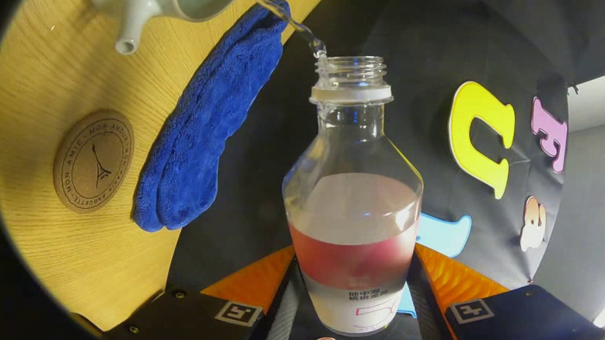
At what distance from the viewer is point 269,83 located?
1.680ft

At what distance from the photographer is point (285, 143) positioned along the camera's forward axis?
1.648 ft

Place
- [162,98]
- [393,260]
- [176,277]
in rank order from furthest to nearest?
[176,277] > [162,98] > [393,260]

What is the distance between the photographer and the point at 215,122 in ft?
1.003

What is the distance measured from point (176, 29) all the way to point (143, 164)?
0.150 metres

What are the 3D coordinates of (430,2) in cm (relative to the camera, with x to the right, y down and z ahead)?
(37.5, -58.8, 53.5)

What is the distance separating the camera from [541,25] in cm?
41.8

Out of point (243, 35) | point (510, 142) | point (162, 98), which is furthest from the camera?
point (510, 142)

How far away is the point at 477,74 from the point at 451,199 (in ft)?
1.468

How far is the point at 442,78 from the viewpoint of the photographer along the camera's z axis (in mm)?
556

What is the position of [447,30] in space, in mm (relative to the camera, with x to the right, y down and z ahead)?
(428, -478, 554)

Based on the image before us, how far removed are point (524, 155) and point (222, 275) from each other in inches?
39.95

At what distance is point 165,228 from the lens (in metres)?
0.360

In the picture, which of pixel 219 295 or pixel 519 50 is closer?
pixel 219 295

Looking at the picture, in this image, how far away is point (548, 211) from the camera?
0.678m

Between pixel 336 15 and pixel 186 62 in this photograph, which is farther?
pixel 336 15

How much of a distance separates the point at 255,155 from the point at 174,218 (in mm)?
264

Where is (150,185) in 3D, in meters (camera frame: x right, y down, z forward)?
(-0.161, 0.025, 0.229)

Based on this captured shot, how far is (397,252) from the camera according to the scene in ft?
0.290

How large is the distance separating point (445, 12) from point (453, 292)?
86.8 cm

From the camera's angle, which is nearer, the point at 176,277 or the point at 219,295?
the point at 219,295

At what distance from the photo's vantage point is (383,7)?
1.703ft

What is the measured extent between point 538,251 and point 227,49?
1271 millimetres
